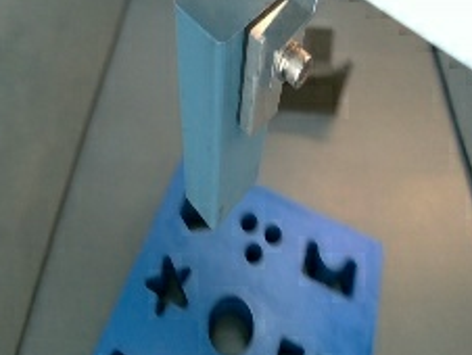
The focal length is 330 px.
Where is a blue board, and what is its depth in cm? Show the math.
Pixel: (270, 312)
Opposite edges: (121, 294), (374, 323)
Apparent size = √((374 - 121)² + (323 - 294)²) = 255 px
Actual size ≈ 23.7 cm
Distance from the camera = focal length · actual size / apparent size = 330 · 23.7 / 255 = 30.7 cm
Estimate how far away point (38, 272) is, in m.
0.377
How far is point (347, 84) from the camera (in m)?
0.499
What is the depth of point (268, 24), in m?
0.116
